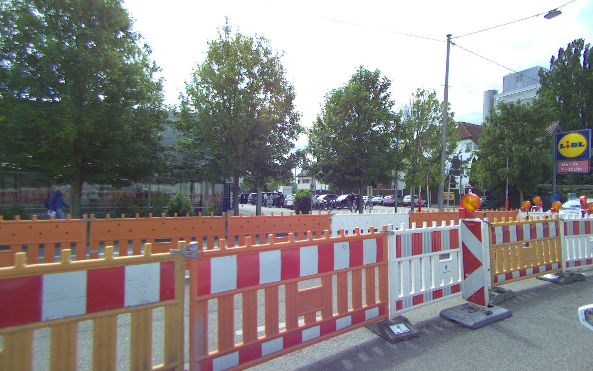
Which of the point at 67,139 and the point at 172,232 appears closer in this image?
the point at 172,232

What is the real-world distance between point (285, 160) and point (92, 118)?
7743 mm

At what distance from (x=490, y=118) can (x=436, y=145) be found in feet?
56.1

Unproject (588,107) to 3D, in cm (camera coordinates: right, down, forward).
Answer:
(5160, -1375, 5417)

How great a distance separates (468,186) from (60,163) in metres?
39.9

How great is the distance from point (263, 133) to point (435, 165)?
12.7 m

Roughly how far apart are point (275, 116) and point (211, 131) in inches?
115

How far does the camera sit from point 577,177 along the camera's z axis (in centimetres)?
3429

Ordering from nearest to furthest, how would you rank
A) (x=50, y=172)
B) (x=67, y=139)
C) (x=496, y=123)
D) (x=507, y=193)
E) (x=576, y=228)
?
(x=576, y=228) → (x=67, y=139) → (x=50, y=172) → (x=496, y=123) → (x=507, y=193)

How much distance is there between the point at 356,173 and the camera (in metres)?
15.6

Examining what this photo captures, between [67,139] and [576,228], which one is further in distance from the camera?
[67,139]

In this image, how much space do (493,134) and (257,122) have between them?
89.4 ft

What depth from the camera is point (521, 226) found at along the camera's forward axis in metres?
5.02

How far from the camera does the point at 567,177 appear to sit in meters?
35.0

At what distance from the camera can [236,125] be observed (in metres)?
11.9

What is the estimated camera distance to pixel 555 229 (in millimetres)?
5607

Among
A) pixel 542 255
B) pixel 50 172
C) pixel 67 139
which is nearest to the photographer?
pixel 542 255

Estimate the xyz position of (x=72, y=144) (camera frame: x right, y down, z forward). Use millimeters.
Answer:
(-9035, -1638, 12136)

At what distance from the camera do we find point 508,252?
4.81m

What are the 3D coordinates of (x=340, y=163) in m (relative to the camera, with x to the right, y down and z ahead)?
(2.32, -1.27, 16.72)

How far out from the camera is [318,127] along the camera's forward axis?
55.2ft

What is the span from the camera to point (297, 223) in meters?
6.20
